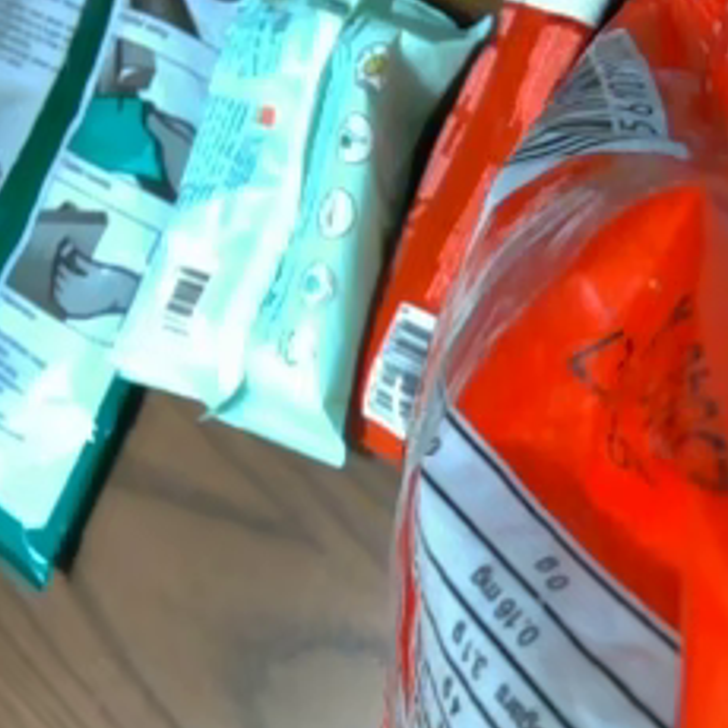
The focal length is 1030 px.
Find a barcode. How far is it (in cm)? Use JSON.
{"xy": [387, 384], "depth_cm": 27.3}
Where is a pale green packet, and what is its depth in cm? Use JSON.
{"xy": [346, 52], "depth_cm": 26.9}
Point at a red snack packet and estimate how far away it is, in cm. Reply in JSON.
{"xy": [444, 219], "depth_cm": 27.0}
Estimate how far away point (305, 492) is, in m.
0.295
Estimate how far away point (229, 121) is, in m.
0.289
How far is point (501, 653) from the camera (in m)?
0.066
